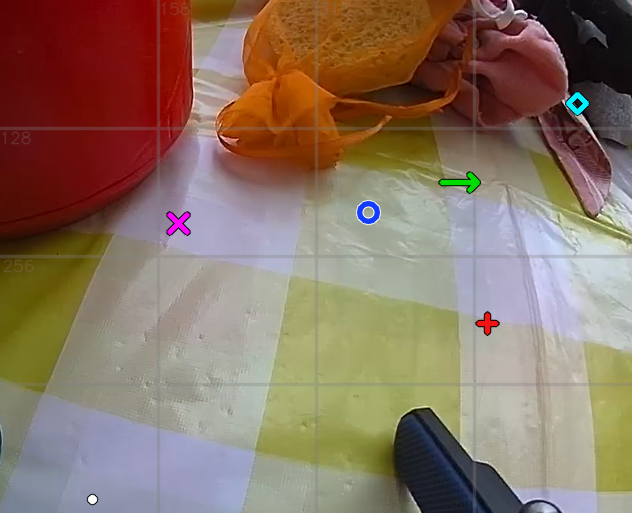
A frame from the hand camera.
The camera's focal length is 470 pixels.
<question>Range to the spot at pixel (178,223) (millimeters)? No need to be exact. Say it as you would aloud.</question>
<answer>one hundred fifty millimetres</answer>
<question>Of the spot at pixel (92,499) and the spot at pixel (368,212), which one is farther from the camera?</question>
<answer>the spot at pixel (368,212)</answer>
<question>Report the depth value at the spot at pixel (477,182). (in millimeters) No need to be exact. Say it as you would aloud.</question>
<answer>one hundred ninety-nine millimetres</answer>
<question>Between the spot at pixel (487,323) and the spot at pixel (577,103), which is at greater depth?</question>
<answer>the spot at pixel (577,103)</answer>
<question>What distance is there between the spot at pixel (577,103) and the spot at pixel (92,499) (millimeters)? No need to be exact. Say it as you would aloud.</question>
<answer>three hundred thirty-eight millimetres</answer>
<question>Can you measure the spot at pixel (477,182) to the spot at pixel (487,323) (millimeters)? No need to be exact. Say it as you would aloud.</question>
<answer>seventy-two millimetres</answer>
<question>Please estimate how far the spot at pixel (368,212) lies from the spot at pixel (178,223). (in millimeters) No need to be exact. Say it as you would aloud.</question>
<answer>sixty-eight millimetres</answer>
